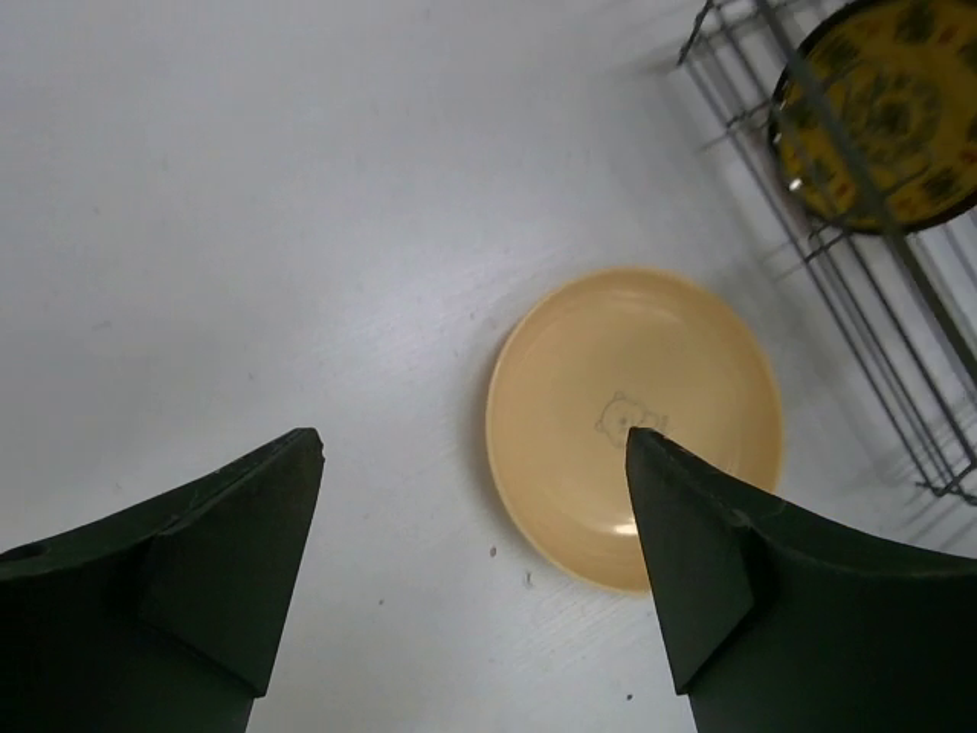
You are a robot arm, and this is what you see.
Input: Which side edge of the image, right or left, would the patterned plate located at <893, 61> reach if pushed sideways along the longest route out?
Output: Left.
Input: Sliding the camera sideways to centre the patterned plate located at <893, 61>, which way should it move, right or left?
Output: Right.
